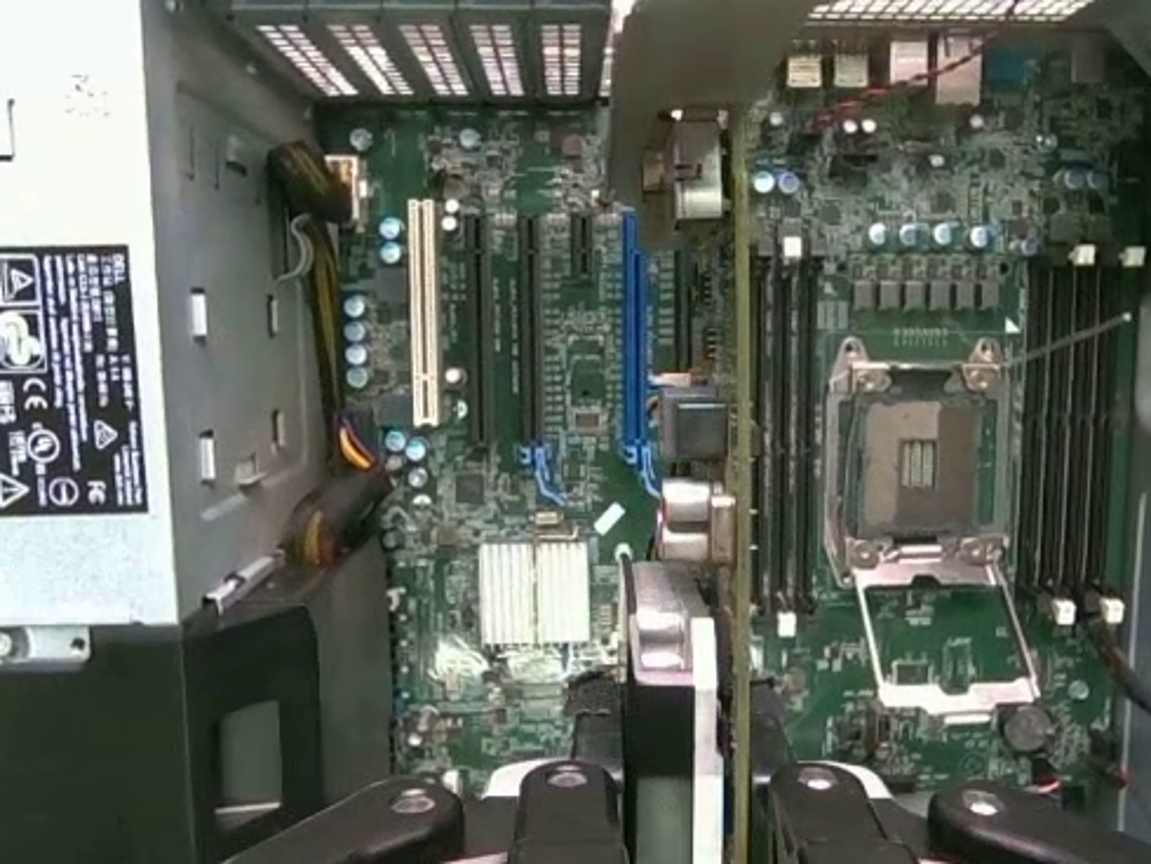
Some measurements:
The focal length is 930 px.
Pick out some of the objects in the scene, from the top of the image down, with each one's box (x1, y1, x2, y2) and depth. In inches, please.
1. green computer motherboard: [322, 42, 1142, 789], 14.3 in
2. black memory slot: [463, 214, 496, 448], 14.2 in
3. black memory slot: [571, 214, 594, 282], 14.0 in
4. black memory slot: [517, 216, 545, 444], 14.2 in
5. black memory slot: [766, 256, 794, 610], 14.8 in
6. black memory slot: [752, 256, 775, 608], 14.9 in
7. black memory slot: [792, 258, 820, 613], 14.6 in
8. black memory slot: [1071, 268, 1104, 589], 14.6 in
9. black memory slot: [1017, 268, 1052, 589], 15.0 in
10. black memory slot: [1036, 268, 1069, 587], 14.9 in
11. black memory slot: [1052, 268, 1083, 594], 14.7 in
12. black memory slot: [1090, 270, 1130, 582], 14.7 in
13. metal CPU socket: [857, 401, 980, 535], 14.9 in

